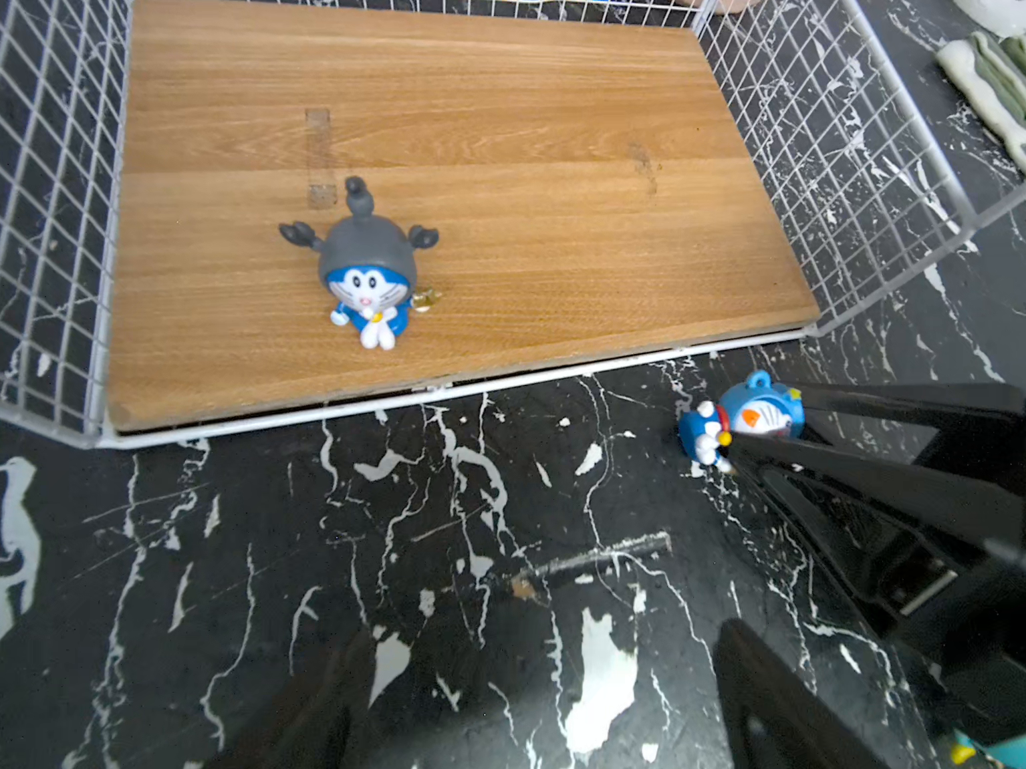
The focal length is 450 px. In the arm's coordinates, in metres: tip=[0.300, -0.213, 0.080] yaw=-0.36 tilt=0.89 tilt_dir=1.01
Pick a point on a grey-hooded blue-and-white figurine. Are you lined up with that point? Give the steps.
Grey-hooded blue-and-white figurine: at (367, 248)
Where the gripper would land if lowered straight down: (501, 624)
Error right in the picture ≈ -0.052 m
Error up in the picture ≈ 0.099 m
Picture right, in the arm's axes = (cos(yaw), sin(yaw)) = (cos(-0.36), sin(-0.36)) = (0.936, -0.352)
Picture up, in the arm's axes = (-sin(yaw), cos(yaw)) = (0.352, 0.936)
Move = error right × picture right + error up × picture up = -0.052 × (0.936, -0.352) + 0.099 × (0.352, 0.936) = (-0.014, 0.111) m
New position = tip + move = (0.300, -0.213) + (-0.014, 0.111) = (0.286, -0.102) m
Length of the move = √((-0.014)² + 0.111²) = 0.112 m
Lined up (within 0.02 m)? 0.112 ≥ 0.02, so no
